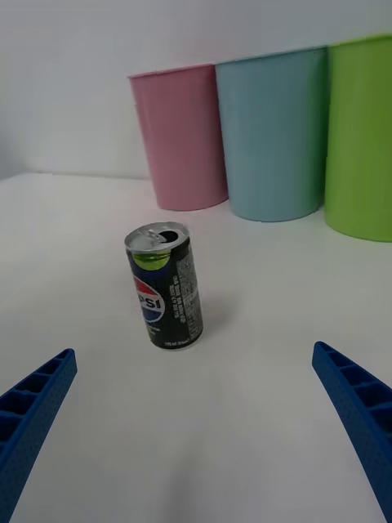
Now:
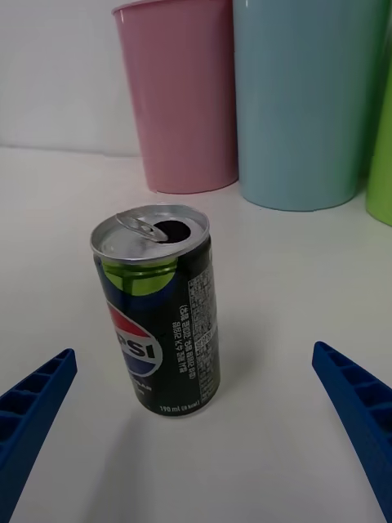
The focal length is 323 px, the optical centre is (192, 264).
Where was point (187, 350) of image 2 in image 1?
[178, 303]
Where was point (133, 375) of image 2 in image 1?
[148, 322]
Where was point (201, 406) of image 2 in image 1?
[190, 343]
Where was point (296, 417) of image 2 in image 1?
[247, 348]
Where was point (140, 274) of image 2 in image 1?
[151, 258]
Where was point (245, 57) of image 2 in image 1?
[225, 110]
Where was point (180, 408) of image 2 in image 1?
[176, 343]
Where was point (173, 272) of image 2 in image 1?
[169, 257]
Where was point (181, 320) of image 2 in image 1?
[174, 284]
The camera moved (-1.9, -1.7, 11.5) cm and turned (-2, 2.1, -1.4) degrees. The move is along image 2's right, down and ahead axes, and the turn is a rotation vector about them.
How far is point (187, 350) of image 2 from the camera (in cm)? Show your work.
Same point in image 1: (178, 303)
Lens distortion: small
Without the rotation = (178, 303) rotated by (2, -2.1, 1.4) degrees = (165, 291)
Disparity in y = 291 - 350 = -59 px
Pixels from centre = 291 - 264 = 27 px
Depth = (focal length × move down - pixels from centre × move ahead) / disparity = (323 × (-1.7) - 27 × 11.5) / (-59) = (-549.1 - 310.5) / (-59) = -859.6 / (-59) = 14.6 cm
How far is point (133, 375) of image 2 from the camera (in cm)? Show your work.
Same point in image 1: (148, 322)
Lens distortion: small
Without the rotation = (148, 322) rotated by (2, -2.1, 1.4) degrees = (135, 309)
Disparity in y = 309 - 375 = -66 px
Pixels from centre = 309 - 264 = 45 px
Depth = (focal length × move down - pixels from centre × move ahead) / disparity = (323 × (-1.7) - 45 × 11.5) / (-66) = (-549.1 - 517.5) / (-66) = -1066.6 / (-66) = 16.2 cm
